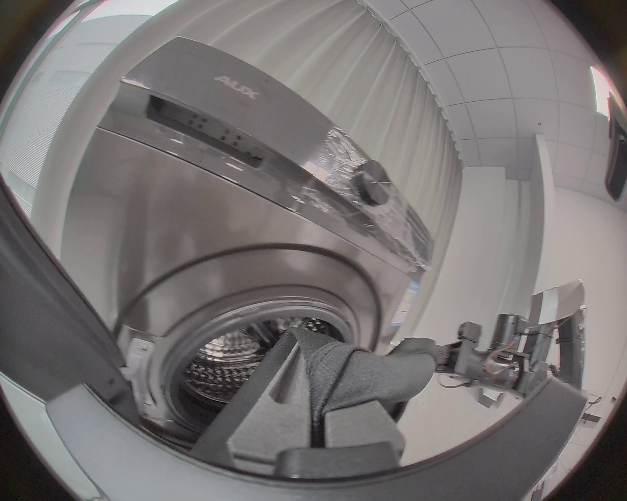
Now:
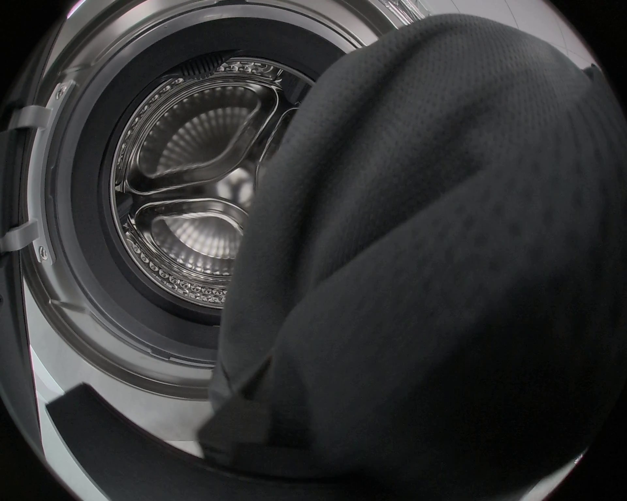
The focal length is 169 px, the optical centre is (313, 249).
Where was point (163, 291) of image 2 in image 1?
[205, 399]
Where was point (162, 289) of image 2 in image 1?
[204, 398]
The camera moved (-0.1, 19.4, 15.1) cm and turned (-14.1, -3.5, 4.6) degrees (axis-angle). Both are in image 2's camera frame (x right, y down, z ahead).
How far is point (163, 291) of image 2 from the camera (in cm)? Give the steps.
Same point in image 1: (205, 399)
Lens distortion: too large to triangulate
Depth ≈ 15.0 cm
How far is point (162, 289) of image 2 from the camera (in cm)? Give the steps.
Same point in image 1: (204, 398)
Lens distortion: too large to triangulate
Depth ≈ 15.1 cm
